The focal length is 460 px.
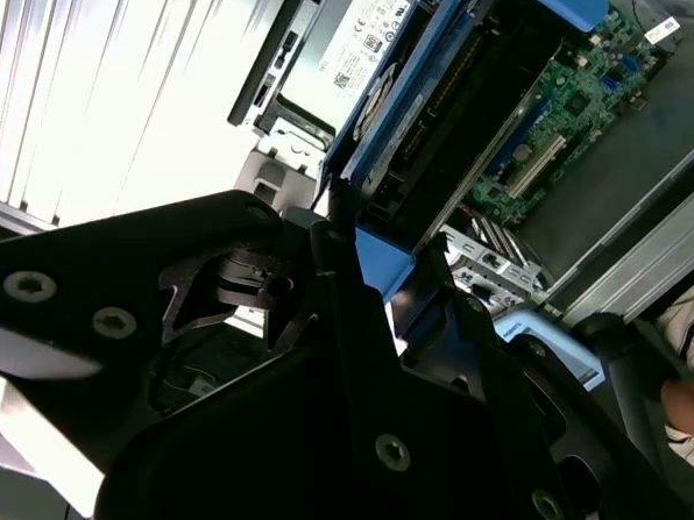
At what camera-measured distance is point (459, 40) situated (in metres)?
0.127

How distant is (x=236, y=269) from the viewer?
106mm

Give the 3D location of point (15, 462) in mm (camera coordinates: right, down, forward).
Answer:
(-54, 33, 74)

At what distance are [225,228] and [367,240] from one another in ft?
0.150

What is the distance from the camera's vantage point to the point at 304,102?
0.358m

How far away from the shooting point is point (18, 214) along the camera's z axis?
579 millimetres

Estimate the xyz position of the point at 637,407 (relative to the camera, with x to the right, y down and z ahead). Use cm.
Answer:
(39.8, 20.3, 62.2)

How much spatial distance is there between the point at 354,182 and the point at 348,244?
45mm

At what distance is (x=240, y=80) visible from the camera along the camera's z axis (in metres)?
0.497

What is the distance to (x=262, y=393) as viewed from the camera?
0.073 meters

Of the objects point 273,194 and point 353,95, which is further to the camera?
point 273,194

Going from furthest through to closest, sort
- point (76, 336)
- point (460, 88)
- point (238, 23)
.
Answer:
point (238, 23) > point (460, 88) > point (76, 336)

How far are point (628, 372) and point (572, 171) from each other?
318 mm

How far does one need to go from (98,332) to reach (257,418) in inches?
1.03

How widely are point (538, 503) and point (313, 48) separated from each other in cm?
33.2

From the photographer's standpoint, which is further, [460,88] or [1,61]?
[1,61]

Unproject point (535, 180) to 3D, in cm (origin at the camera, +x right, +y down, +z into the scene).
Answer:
(22.1, -9.3, 53.9)

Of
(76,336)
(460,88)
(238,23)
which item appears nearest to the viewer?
(76,336)

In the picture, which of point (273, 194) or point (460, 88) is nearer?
point (460, 88)

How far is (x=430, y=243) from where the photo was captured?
144 millimetres

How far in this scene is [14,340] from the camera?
61 mm

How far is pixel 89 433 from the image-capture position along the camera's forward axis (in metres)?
0.062

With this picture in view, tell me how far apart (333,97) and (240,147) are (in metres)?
0.214
